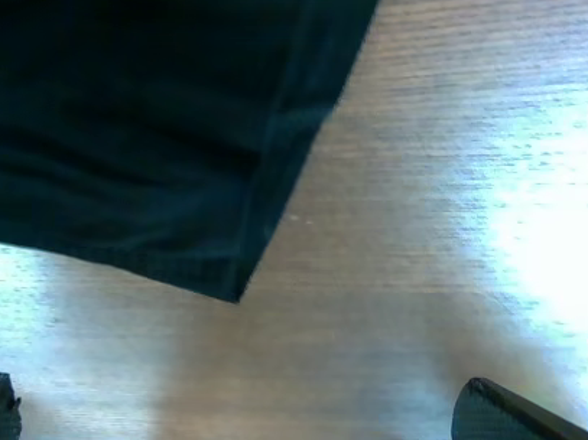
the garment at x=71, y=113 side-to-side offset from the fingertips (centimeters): left 6.0
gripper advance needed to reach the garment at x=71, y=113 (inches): 3.9
